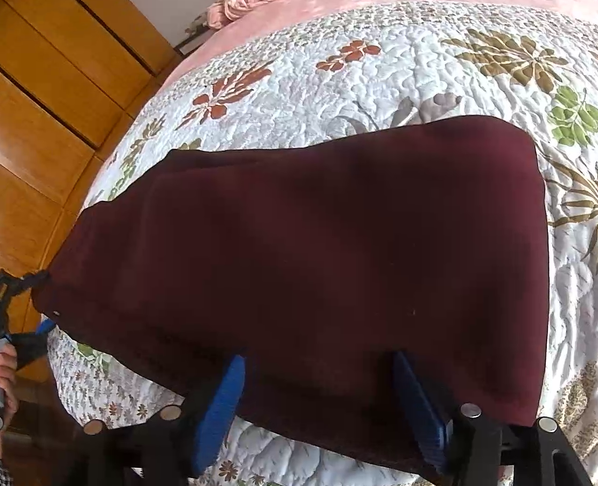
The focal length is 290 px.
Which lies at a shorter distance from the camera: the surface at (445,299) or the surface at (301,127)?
the surface at (445,299)

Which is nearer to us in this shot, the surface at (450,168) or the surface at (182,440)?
the surface at (182,440)

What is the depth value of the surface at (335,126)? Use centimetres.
22.5 centimeters

